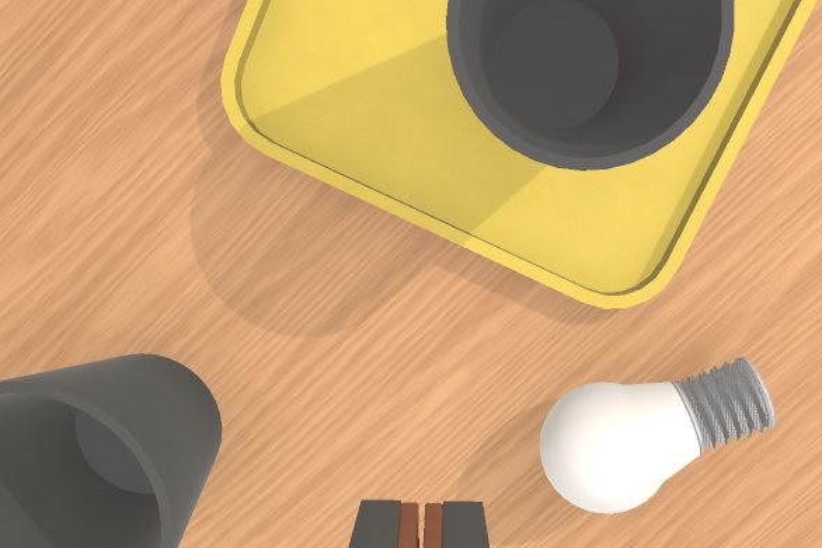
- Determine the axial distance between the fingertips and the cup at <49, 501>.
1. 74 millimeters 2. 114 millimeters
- 2.
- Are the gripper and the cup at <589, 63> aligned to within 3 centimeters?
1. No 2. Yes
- 1.
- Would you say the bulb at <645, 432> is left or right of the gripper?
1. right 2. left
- 1.
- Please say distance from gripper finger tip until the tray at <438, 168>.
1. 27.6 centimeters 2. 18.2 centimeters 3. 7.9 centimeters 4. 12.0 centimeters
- 2.
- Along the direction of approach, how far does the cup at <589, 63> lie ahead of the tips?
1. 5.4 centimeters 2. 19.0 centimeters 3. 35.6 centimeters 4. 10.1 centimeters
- 2.
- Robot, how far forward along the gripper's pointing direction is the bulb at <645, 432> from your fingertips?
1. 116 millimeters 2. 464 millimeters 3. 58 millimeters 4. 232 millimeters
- 1.
